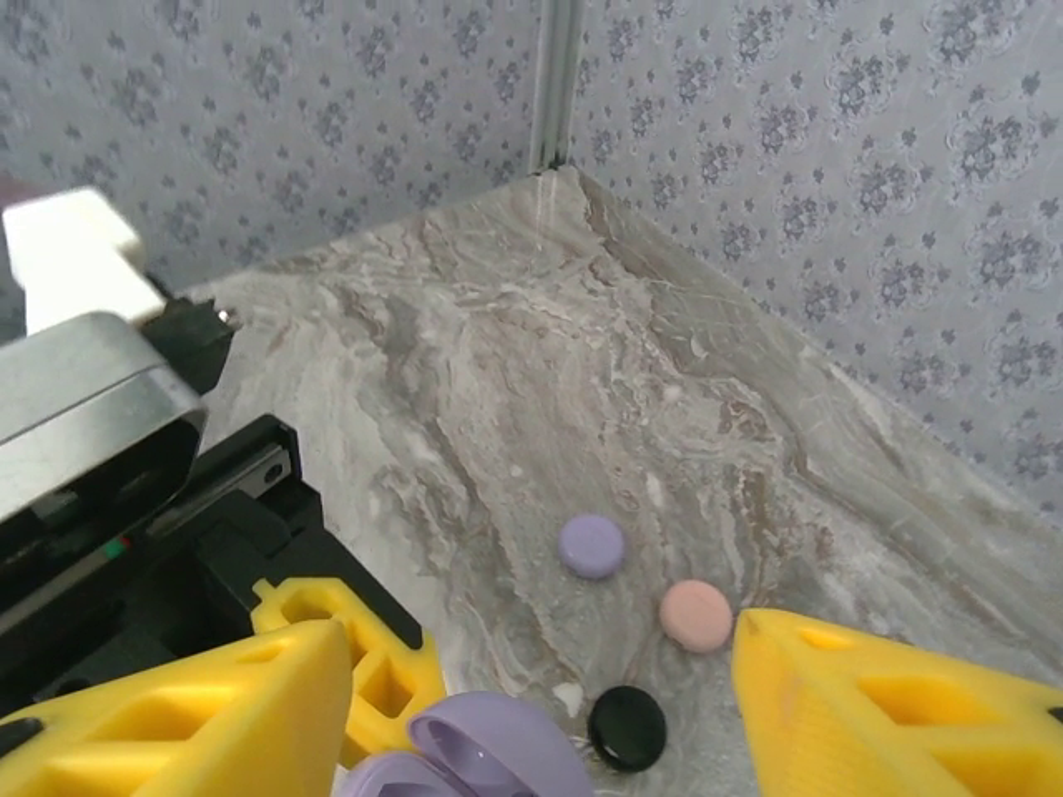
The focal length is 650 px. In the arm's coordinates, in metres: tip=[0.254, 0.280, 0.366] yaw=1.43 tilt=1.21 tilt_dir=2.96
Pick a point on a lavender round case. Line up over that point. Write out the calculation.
Lavender round case: at (485, 743)
Where the gripper would land: (518, 742)
Offset right in the picture ≈ -0.006 m
Offset up in the picture ≈ -0.001 m
Picture right, in the arm's axes = (cos(yaw), sin(yaw)) = (cos(1.43), sin(1.43)) = (0.140, 0.990)
Picture up, in the arm's axes = (-sin(yaw), cos(yaw)) = (-0.990, 0.140)
Move = offset right * picture right + offset up * picture up = -0.006 * (0.140, 0.990) + (-0.001) * (-0.990, 0.140) = (0.000, -0.006) m
Target = tip + move = (0.254, 0.280) + (0.000, -0.006) = (0.254, 0.274) m
Length of the move = sqrt(0.000^2 + (-0.006)^2) = 0.006 m
Lined up before the move (within 0.02 m)? 0.006 < 0.02, so yes
